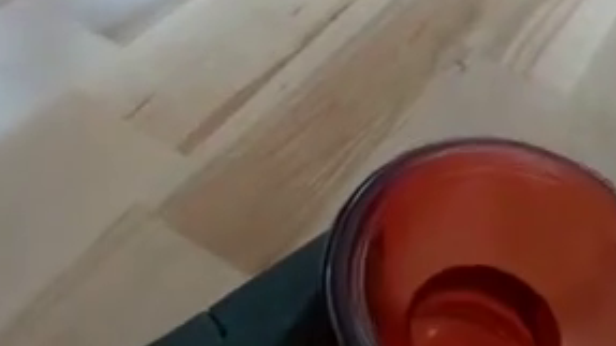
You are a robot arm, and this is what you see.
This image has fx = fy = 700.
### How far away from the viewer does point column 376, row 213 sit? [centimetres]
8.7 cm

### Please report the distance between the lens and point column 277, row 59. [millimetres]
244 mm

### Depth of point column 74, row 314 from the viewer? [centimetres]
18.7 cm

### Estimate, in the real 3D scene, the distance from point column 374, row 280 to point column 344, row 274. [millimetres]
7 mm

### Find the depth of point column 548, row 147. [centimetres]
22.4 cm

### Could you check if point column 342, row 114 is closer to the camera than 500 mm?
Yes

